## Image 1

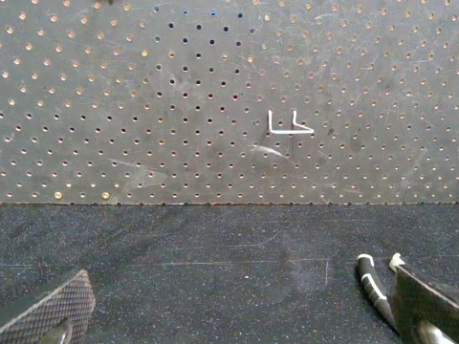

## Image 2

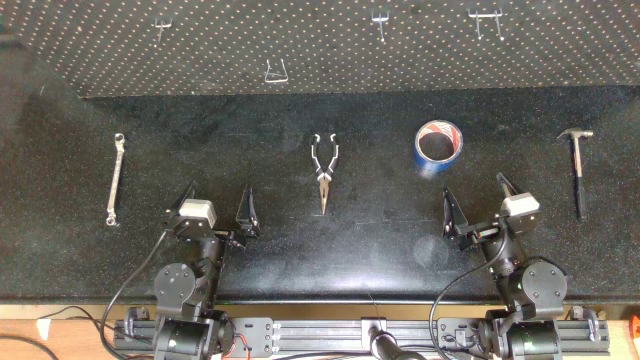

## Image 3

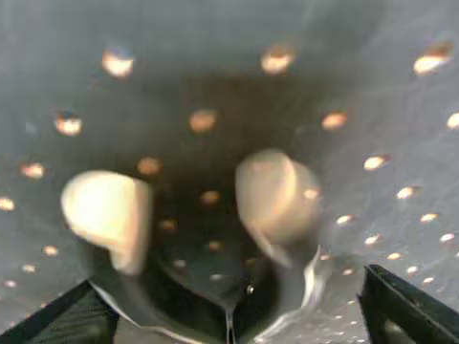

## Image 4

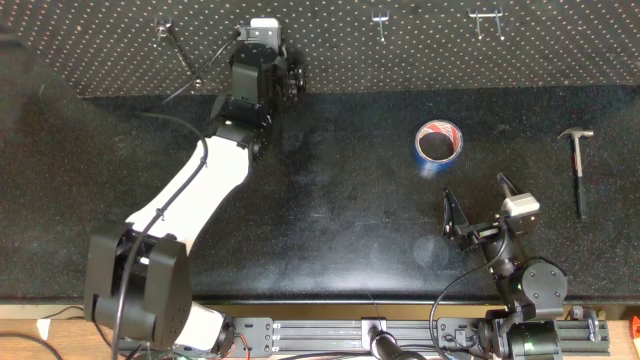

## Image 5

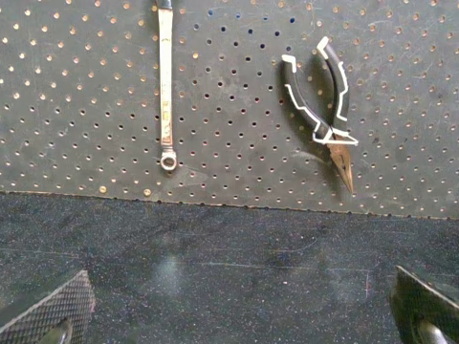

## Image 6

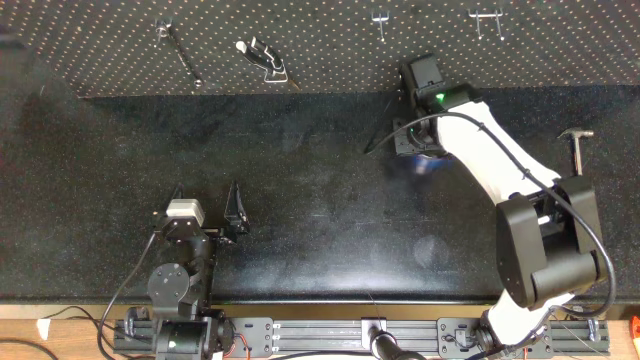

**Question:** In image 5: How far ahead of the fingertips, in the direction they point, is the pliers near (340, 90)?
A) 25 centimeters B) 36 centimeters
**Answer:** A) 25 centimeters

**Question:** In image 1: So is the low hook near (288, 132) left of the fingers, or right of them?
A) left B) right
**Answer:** B) right

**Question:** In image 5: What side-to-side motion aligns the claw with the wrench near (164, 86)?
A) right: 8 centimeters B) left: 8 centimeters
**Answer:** B) left: 8 centimeters

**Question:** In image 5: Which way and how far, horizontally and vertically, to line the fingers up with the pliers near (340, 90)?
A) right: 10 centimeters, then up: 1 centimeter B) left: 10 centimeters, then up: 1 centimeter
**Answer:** A) right: 10 centimeters, then up: 1 centimeter

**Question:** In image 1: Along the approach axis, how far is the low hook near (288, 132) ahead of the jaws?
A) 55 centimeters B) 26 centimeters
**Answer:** B) 26 centimeters

